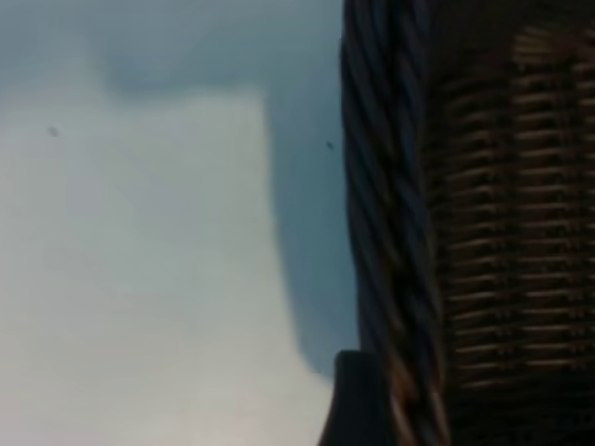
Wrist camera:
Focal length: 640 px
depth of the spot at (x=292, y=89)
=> 26.4 centimetres.
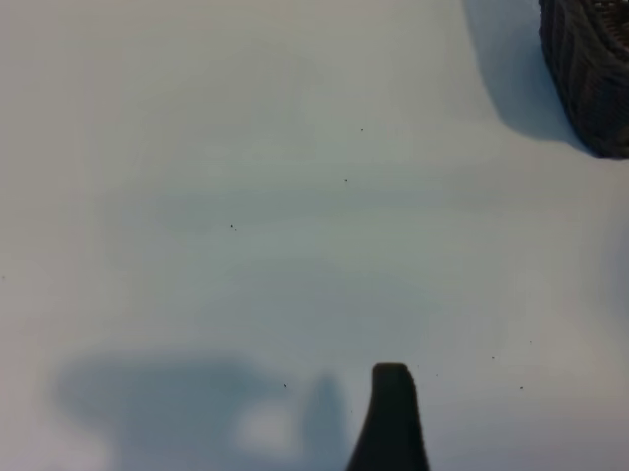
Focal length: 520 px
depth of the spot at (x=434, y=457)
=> 29.5 centimetres.
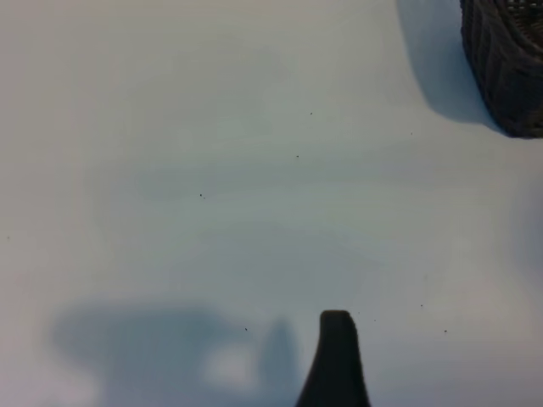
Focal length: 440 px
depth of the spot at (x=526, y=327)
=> 31.0 centimetres.
